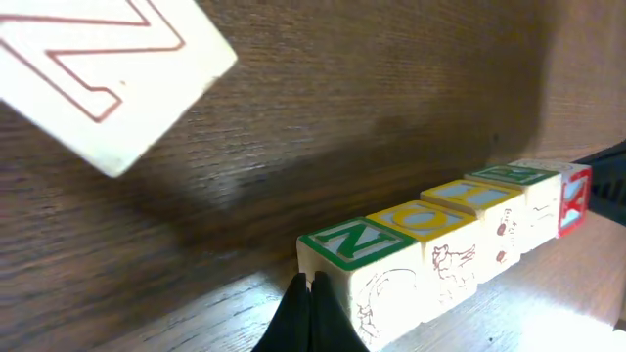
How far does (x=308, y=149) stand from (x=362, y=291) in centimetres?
4.8

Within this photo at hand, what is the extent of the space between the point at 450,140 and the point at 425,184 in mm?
28

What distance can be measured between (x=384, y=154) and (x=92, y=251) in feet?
0.341

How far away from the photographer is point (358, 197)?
0.126m

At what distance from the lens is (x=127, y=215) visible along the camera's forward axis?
3.04 inches

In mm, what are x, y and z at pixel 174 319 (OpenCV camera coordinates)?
(-39, 40, 88)

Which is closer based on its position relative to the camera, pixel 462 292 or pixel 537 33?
pixel 462 292

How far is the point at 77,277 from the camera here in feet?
0.239

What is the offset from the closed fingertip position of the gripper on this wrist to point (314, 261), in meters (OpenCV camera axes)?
(0.001, -0.007, 0.005)

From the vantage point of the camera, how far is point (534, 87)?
8.58 inches

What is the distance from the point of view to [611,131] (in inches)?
14.78

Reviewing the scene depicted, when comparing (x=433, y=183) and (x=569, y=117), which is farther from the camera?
(x=569, y=117)

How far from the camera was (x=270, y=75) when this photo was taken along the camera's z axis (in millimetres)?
95

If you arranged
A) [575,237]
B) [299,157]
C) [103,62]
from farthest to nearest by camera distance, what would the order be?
[575,237] > [299,157] > [103,62]

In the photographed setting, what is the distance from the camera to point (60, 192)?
69 mm

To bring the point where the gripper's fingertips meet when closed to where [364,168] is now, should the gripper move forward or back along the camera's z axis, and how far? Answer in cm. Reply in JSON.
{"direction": "forward", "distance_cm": 3.1}

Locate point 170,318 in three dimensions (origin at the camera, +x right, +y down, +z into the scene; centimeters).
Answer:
(-4.0, 3.9, 8.7)

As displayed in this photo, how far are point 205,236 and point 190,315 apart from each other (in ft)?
0.077

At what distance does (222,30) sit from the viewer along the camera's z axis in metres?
0.085

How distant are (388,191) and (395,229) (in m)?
0.029

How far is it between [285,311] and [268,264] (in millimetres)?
37

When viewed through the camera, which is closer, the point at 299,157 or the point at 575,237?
the point at 299,157

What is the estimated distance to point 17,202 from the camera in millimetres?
65

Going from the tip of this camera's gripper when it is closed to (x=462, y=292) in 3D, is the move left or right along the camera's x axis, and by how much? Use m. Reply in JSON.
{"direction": "right", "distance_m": 0.057}

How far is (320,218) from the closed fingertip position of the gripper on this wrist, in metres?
0.028

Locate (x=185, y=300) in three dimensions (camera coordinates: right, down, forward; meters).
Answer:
(-0.036, 0.035, 0.089)

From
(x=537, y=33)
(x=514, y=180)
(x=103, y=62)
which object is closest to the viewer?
(x=103, y=62)
